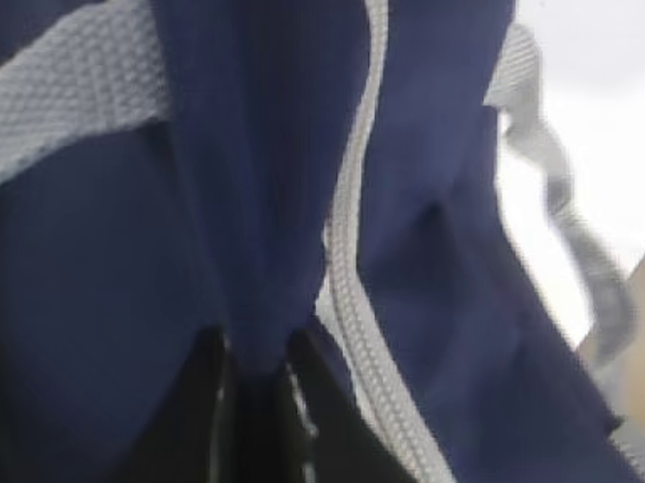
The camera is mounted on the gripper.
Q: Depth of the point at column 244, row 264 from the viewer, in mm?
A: Approximately 110mm.
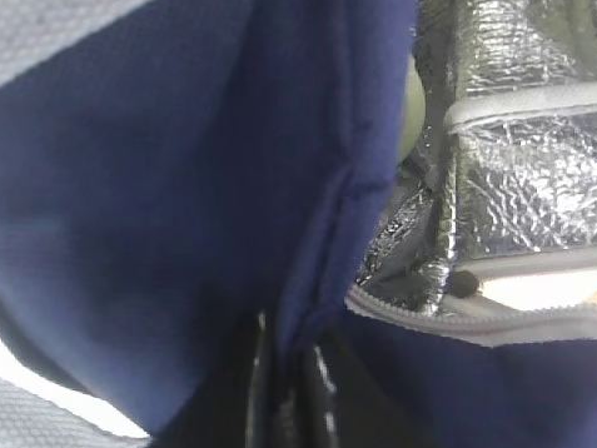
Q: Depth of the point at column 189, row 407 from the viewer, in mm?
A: Approximately 84mm.
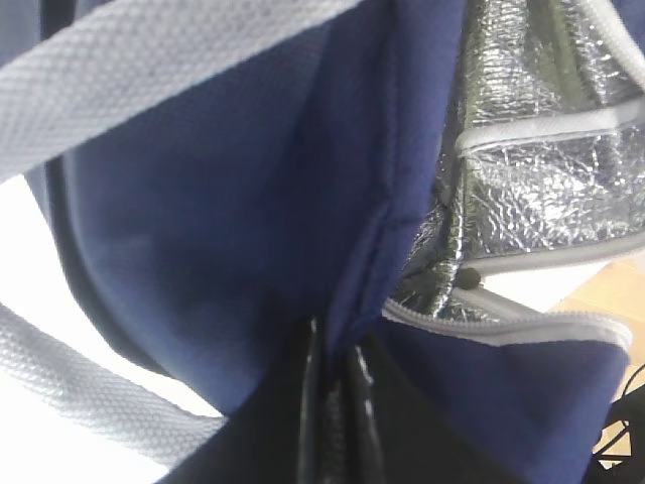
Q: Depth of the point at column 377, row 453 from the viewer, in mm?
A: Approximately 67mm.
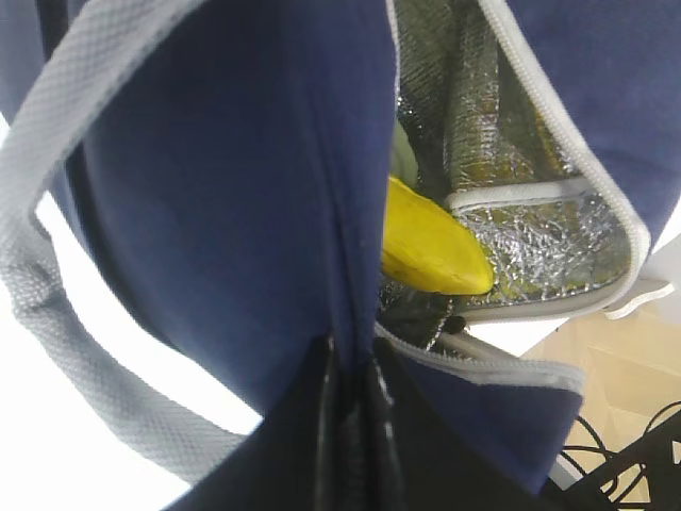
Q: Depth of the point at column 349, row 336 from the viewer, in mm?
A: Approximately 114mm.
